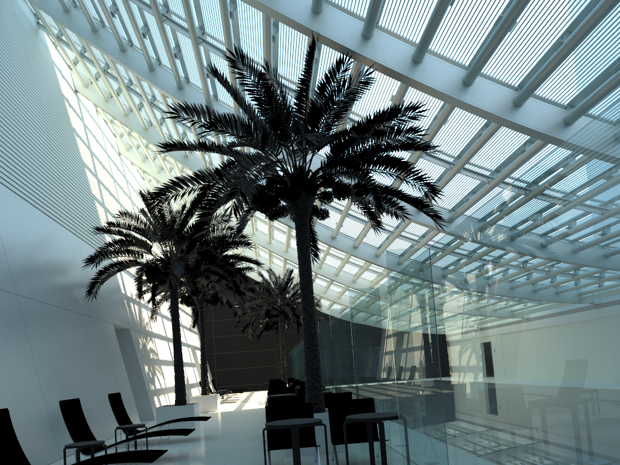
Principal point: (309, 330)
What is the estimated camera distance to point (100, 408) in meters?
13.0

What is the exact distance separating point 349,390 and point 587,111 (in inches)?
267

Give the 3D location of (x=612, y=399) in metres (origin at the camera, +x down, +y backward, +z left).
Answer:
(0.38, -2.92, -1.67)

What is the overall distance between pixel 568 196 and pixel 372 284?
2365 centimetres

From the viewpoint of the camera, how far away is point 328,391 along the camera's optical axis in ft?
44.1

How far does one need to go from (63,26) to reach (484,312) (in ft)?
58.1

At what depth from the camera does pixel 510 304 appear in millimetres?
4056

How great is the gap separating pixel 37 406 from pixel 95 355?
169 inches

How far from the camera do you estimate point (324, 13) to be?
9065mm

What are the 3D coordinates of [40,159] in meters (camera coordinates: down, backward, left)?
(-4.54, -14.01, 7.16)

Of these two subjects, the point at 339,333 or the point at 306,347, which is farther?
the point at 339,333

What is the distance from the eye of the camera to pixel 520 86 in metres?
9.29

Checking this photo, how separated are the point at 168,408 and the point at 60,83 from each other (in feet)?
42.5

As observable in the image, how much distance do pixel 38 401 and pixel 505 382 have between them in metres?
8.67

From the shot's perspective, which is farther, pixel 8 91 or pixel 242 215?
pixel 8 91

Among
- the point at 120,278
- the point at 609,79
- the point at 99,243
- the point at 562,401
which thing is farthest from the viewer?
the point at 120,278

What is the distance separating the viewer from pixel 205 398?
20.0m

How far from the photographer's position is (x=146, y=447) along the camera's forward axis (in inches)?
411

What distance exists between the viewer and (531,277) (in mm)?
3716

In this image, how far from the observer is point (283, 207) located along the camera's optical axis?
991 cm

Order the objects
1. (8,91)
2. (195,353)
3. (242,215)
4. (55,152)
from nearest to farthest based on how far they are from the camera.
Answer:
(242,215) < (8,91) < (55,152) < (195,353)

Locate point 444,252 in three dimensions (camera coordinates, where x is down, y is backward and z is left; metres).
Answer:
(-0.81, -5.45, -1.39)

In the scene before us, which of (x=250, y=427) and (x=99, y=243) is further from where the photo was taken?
(x=99, y=243)
